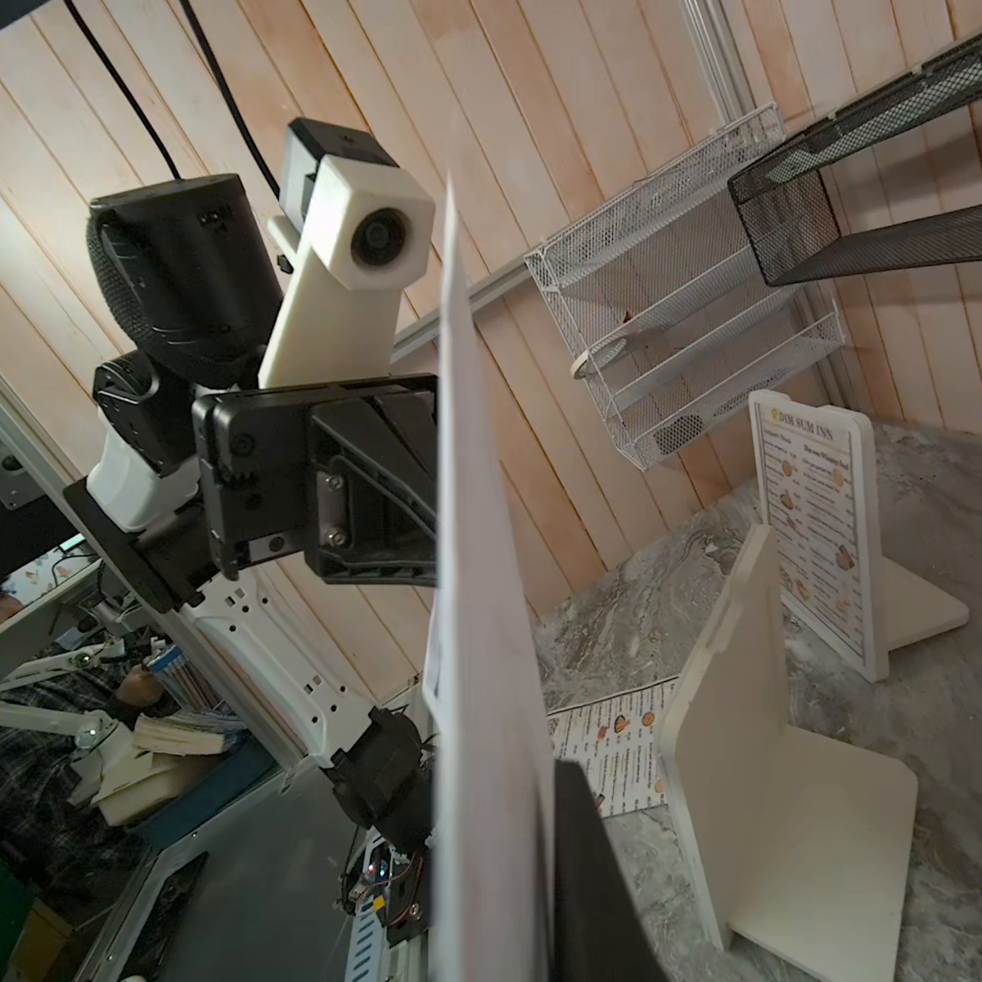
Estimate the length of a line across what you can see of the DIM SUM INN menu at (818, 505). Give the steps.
True size ≈ 21.6 cm
Edges: (810, 407), (830, 645)
Size in pixels = √((830 - 810)² + (645 - 407)²) = 239 px
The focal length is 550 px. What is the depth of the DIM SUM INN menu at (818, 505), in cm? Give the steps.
Distance from the camera = focal length × true size / size in pixels = 550 × 21.6 / 239 = 49.7 cm
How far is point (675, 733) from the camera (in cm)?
27.3
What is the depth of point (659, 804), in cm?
48.1
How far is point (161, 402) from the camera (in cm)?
28.4
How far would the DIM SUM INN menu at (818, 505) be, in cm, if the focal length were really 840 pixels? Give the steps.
Distance from the camera = focal length × true size / size in pixels = 840 × 21.6 / 239 = 75.9 cm
